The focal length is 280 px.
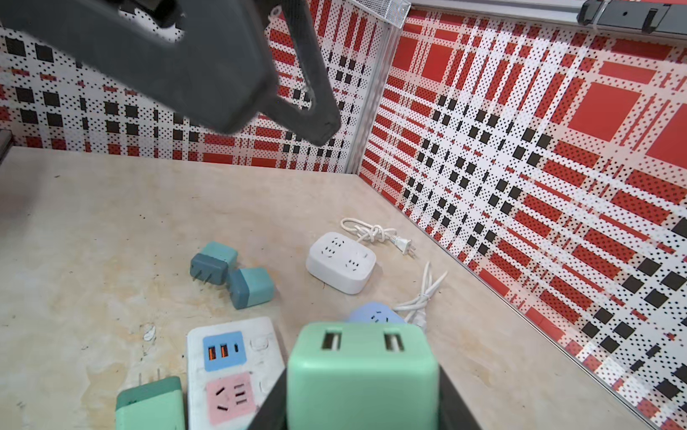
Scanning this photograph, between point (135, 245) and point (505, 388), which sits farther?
point (135, 245)

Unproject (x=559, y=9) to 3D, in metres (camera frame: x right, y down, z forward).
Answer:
(0.358, -0.317, 0.461)

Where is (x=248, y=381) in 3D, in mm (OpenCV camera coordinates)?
(-81, 135, 243)

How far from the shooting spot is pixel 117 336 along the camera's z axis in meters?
0.28

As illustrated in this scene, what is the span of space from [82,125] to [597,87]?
3.013 feet

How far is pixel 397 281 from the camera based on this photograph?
0.48m

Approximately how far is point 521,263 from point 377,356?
61.1 cm

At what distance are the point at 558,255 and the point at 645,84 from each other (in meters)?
0.28

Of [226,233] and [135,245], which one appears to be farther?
[226,233]

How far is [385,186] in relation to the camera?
85.8 cm

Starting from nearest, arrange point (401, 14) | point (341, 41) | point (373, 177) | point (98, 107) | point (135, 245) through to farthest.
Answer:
point (135, 245) → point (98, 107) → point (401, 14) → point (341, 41) → point (373, 177)

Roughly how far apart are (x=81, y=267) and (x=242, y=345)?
214 mm

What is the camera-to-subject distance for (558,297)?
0.51 metres

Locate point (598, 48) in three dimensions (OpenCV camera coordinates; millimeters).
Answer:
(415, -253, 448)

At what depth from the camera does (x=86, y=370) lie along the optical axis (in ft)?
0.80

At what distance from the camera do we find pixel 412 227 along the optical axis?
0.69 metres

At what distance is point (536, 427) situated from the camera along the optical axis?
1.044 ft

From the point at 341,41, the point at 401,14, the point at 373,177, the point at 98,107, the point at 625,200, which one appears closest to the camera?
the point at 625,200

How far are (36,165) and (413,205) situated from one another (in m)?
0.74

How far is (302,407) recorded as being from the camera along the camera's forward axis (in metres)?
0.07

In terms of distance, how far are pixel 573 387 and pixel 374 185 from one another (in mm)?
643

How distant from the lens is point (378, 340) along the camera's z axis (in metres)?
0.08
